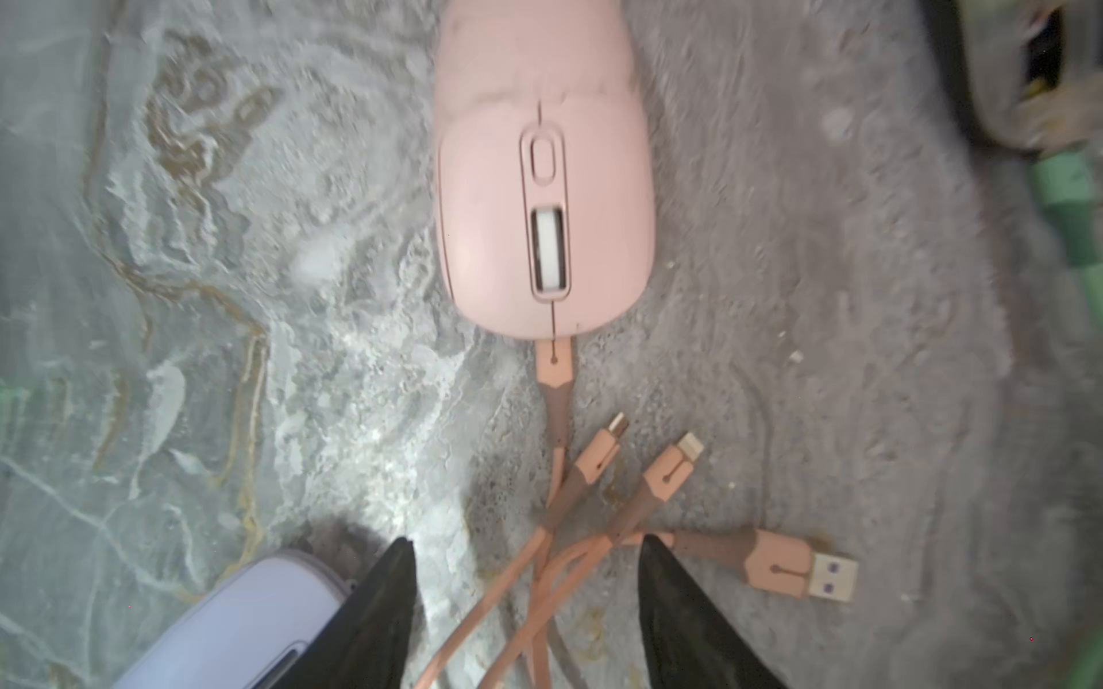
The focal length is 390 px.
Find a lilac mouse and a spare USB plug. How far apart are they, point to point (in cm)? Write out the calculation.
Lilac mouse: pixel (239, 621), depth ≈ 9.7 cm
Spare USB plug: pixel (828, 575), depth ≈ 10.6 cm
Difference in the image plane ≈ 15.6 cm
Depth difference = 10.6 - 9.7 = 0.9 cm
Distance = √(difference in the image plane² + depth difference²) = √(15.6² + 0.9²) = 15.6 cm
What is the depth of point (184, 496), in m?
0.12
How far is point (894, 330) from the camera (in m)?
0.12
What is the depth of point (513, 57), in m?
0.10
